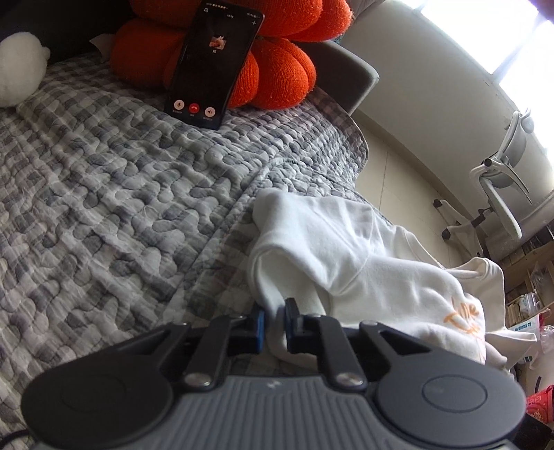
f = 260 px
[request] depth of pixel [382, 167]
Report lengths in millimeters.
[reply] The depth of pixel [382, 167] is 1506 mm.
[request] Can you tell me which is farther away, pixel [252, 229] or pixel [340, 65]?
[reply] Depth comparison of pixel [252, 229] and pixel [340, 65]: the farther is pixel [340, 65].
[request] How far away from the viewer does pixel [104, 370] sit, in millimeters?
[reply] Relative to the camera, pixel [104, 370] sits at a depth of 56 mm.
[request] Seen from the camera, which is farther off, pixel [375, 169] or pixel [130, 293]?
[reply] Of pixel [375, 169] and pixel [130, 293], the one with the larger depth is pixel [375, 169].
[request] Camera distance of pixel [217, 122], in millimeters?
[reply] The photo places pixel [217, 122] at a depth of 291 mm.
